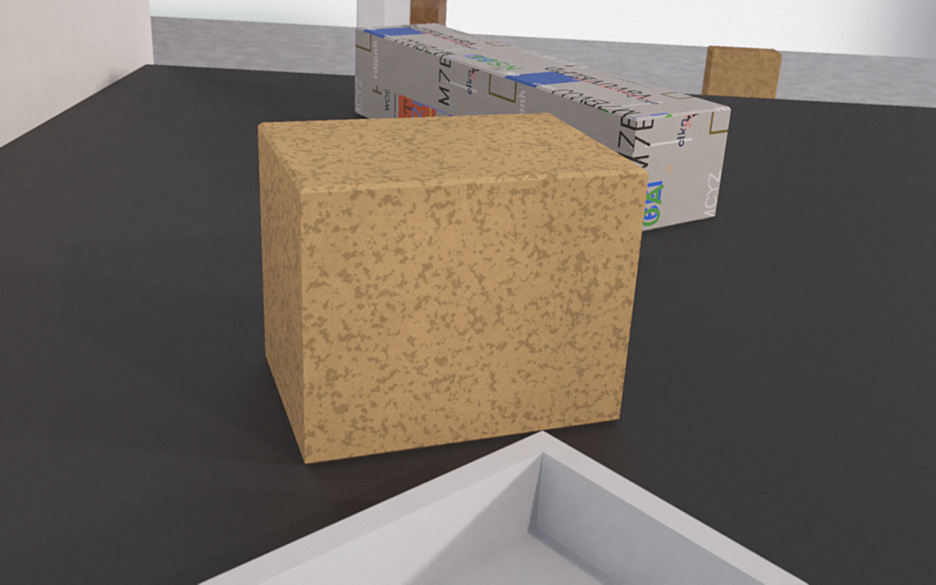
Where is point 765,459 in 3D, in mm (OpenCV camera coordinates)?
(60, 34, 206)

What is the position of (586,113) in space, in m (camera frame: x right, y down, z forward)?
(0.038, -0.058, 0.330)

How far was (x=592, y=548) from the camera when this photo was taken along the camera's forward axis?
167mm

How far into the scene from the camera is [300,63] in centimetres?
390.2

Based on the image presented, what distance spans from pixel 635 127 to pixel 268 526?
183mm

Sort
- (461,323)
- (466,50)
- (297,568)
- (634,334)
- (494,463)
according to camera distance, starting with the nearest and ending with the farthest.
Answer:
(297,568)
(494,463)
(461,323)
(634,334)
(466,50)

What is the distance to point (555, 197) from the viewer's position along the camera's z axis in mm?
191

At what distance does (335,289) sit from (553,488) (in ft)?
0.171

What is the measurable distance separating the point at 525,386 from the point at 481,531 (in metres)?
0.045

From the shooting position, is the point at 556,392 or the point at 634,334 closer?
the point at 556,392

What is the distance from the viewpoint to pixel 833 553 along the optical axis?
0.179m

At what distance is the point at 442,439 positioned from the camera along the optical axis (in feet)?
0.669

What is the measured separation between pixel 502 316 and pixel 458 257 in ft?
0.053

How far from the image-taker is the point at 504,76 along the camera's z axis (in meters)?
0.363

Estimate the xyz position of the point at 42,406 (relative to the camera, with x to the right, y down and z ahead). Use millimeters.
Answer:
(-88, 24, 212)

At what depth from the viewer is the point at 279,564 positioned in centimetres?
14.0

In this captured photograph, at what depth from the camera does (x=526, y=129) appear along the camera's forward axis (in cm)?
22.0

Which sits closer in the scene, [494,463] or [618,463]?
[494,463]

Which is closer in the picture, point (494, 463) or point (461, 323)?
point (494, 463)

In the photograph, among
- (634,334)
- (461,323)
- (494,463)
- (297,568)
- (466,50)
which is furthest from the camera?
(466,50)

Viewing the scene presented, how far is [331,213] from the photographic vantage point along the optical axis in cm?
17.8

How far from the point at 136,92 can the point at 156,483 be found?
1.087 ft

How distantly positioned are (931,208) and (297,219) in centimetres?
27.5
